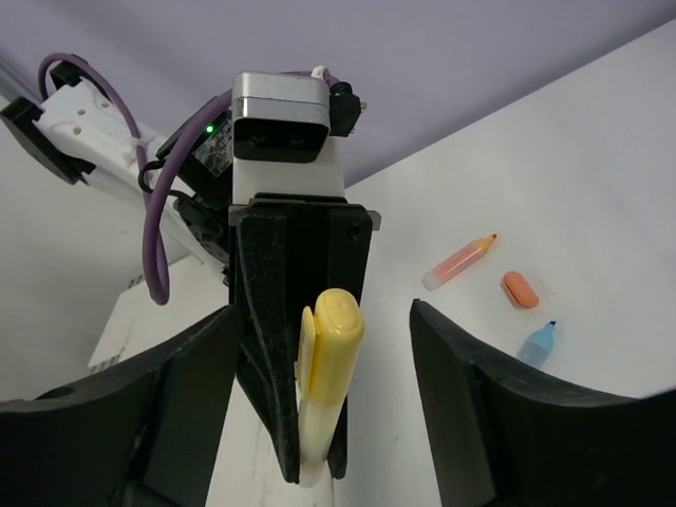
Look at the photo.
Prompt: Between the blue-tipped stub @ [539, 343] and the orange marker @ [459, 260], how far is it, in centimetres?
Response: 14.6 cm.

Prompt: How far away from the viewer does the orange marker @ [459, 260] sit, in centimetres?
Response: 50.5 cm.

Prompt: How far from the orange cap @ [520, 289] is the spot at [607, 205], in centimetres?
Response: 14.3 cm.

